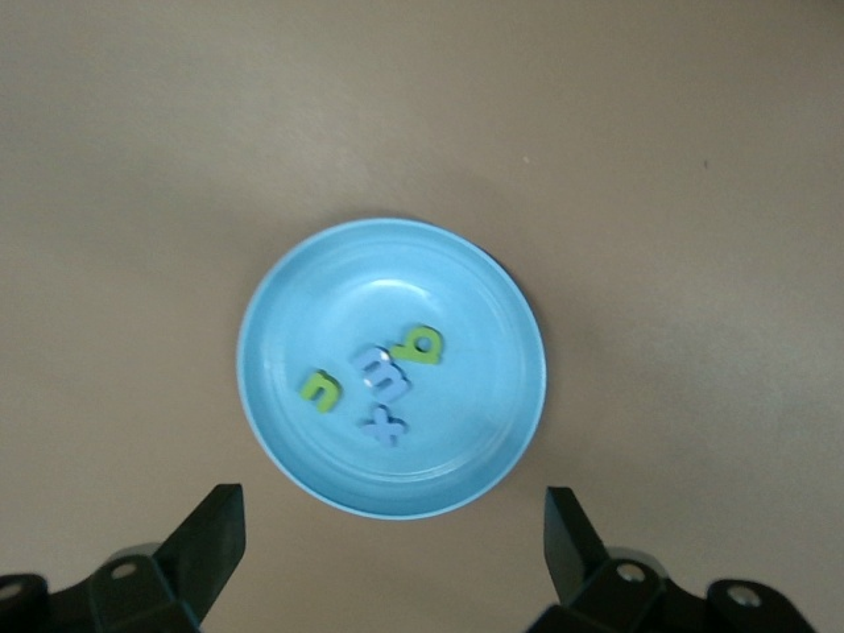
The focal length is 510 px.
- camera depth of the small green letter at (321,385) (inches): 13.7
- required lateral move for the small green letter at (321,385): left
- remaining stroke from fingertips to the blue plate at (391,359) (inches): 7.1
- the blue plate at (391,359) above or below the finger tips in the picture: above
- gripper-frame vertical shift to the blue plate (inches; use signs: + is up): 0.9
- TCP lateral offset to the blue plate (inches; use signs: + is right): -0.5
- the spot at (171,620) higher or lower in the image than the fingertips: lower
